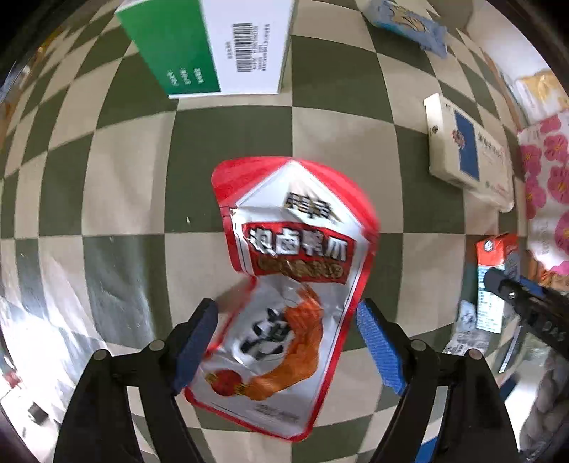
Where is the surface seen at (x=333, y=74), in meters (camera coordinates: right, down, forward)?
(0.036, -0.124, 0.123)

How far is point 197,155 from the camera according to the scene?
0.12m

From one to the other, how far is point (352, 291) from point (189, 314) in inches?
3.75

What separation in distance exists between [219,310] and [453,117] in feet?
0.76

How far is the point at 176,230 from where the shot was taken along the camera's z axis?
116 mm

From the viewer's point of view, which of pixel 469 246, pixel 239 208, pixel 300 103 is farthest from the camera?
pixel 469 246

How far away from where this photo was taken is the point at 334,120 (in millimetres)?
125

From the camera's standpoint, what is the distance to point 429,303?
0.14 meters

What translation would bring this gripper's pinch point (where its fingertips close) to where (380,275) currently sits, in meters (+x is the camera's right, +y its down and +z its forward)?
(0.063, -0.013, 0.002)

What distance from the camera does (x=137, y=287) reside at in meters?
0.11

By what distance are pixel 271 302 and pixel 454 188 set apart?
17.3cm

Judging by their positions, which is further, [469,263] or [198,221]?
[469,263]

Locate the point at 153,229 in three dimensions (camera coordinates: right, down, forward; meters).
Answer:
(-0.080, -0.008, 0.114)

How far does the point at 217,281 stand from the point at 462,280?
198mm

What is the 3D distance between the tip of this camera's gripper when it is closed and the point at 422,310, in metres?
0.11

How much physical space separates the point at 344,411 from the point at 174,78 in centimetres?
26.6

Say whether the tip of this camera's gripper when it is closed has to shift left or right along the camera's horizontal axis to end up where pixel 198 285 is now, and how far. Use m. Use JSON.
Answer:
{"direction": "left", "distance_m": 0.050}

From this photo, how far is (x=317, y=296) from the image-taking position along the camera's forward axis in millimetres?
103

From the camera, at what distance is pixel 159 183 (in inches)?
4.47

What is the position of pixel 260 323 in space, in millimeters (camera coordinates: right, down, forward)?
(-12, 40, 102)

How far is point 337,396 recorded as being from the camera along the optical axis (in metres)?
0.13

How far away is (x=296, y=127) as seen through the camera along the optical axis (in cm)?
12.2

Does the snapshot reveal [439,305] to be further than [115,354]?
Yes

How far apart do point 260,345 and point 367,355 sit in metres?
0.08

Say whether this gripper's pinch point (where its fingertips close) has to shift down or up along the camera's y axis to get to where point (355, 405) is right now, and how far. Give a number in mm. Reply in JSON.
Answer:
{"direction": "down", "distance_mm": 98}

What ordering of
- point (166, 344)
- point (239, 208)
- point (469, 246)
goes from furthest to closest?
point (469, 246) > point (239, 208) > point (166, 344)

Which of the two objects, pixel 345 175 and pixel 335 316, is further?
pixel 345 175
